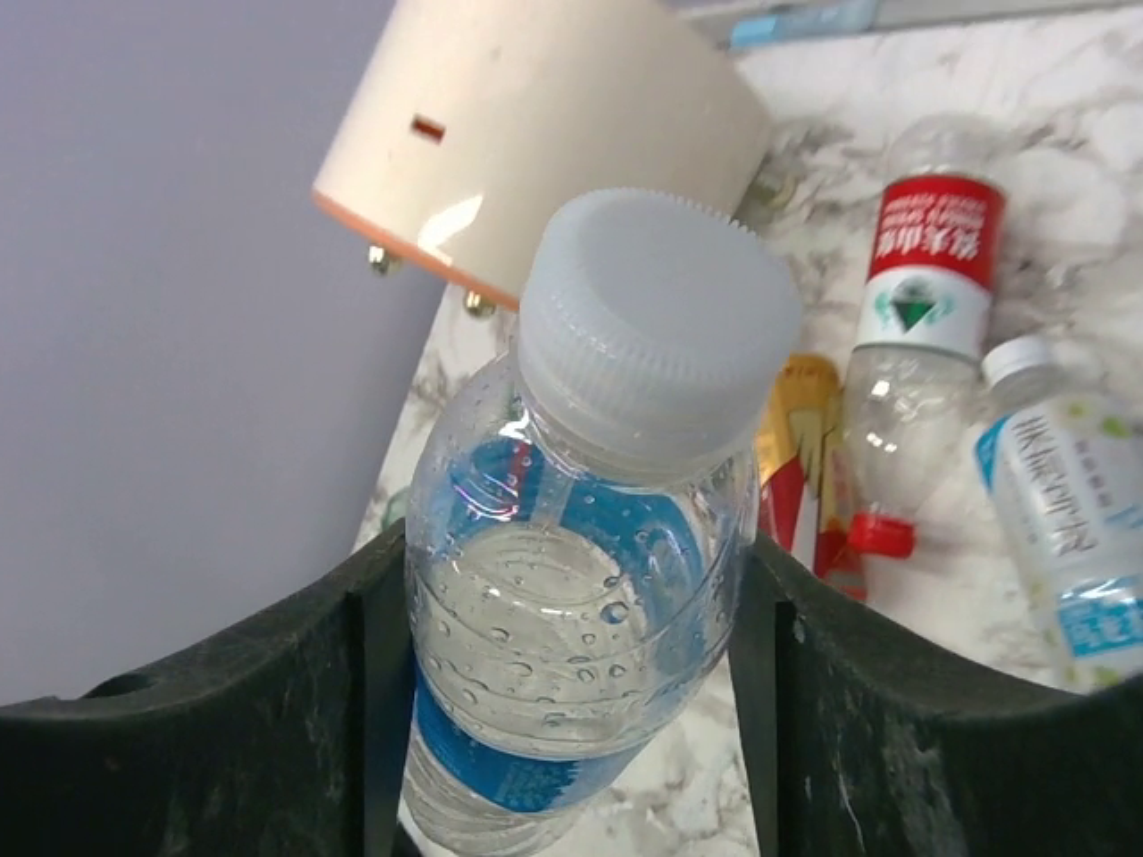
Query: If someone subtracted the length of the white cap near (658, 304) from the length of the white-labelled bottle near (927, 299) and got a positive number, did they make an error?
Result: no
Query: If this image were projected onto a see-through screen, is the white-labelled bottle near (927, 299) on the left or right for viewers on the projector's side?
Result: right
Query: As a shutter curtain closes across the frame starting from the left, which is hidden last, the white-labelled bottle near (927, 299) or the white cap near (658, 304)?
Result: the white-labelled bottle
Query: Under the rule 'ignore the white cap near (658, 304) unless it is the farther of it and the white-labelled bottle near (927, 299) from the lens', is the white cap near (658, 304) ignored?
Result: yes
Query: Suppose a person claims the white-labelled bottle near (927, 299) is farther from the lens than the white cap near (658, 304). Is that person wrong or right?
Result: right
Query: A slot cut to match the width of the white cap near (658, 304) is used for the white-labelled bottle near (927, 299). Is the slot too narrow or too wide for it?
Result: too narrow
